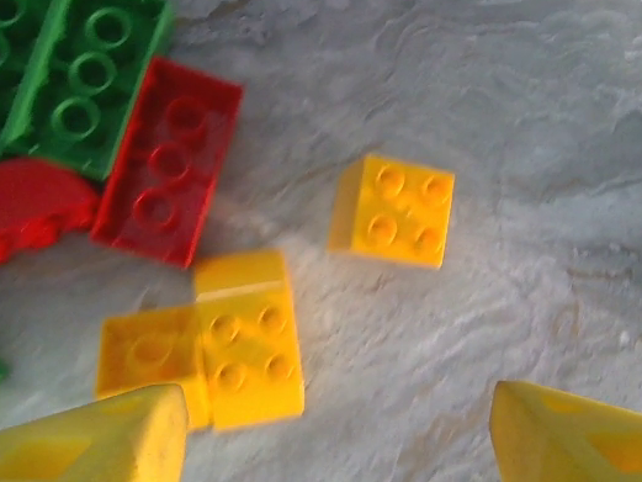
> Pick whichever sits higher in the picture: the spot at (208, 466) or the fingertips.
The fingertips are higher in the picture.
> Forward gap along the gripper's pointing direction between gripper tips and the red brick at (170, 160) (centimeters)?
The red brick at (170, 160): 8.5cm.
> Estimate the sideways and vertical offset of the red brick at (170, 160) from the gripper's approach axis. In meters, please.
The gripper should go 0.055m to the left and 0.023m up.
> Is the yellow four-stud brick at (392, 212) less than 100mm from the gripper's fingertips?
yes
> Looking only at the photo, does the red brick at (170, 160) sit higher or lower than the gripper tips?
The red brick at (170, 160) is higher in the photo.
